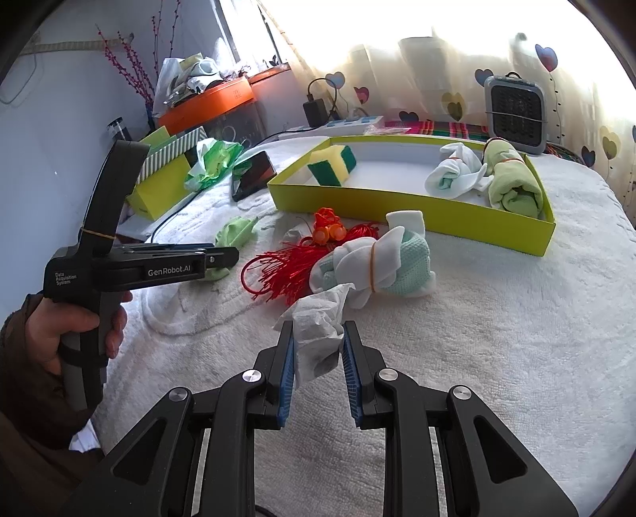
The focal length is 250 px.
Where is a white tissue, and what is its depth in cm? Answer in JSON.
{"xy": [317, 315], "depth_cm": 10.8}
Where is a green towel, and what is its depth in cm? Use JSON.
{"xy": [513, 191], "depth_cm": 14.5}
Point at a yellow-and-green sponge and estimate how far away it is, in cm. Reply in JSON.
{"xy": [332, 164], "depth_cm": 24.9}
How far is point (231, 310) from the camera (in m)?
0.19
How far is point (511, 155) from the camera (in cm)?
16.3
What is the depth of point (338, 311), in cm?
11.3
